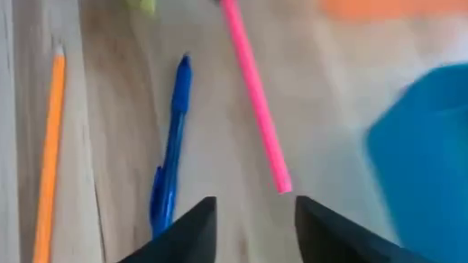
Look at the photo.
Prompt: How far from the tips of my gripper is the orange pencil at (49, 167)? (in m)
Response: 0.140 m

